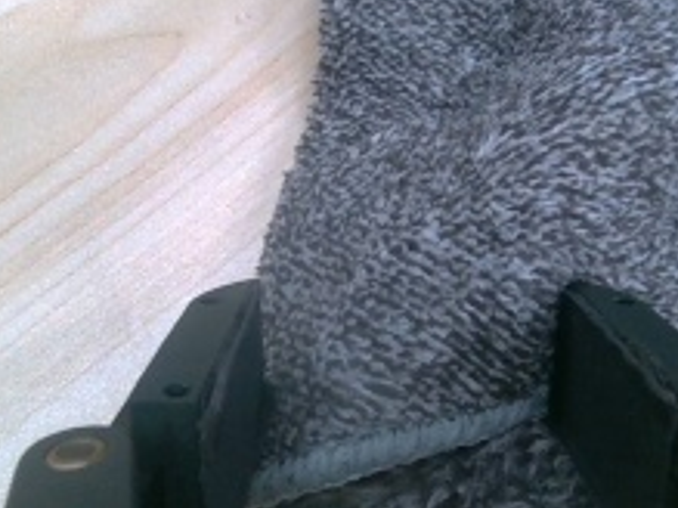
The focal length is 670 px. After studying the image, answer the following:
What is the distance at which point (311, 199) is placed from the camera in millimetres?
106

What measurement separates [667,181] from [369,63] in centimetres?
5.5

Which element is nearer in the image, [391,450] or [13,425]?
[391,450]

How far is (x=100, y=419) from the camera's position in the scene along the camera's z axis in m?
0.121

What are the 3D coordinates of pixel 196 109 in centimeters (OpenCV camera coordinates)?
(-3.1, -3.1, 14.8)

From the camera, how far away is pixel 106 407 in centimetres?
12.2

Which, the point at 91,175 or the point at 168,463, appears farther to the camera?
the point at 91,175

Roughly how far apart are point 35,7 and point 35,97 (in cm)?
2.3

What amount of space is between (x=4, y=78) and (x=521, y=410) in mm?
124

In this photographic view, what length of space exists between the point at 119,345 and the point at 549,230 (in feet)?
0.268

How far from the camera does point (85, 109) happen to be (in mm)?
144

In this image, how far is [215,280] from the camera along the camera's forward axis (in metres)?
0.134

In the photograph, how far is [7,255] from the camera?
0.130 metres

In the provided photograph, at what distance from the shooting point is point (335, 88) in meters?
0.129

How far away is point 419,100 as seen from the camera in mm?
115

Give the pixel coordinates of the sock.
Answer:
[555,153]

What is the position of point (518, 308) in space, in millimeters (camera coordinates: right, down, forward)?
(23, 7, 87)

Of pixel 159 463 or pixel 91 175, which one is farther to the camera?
pixel 91 175
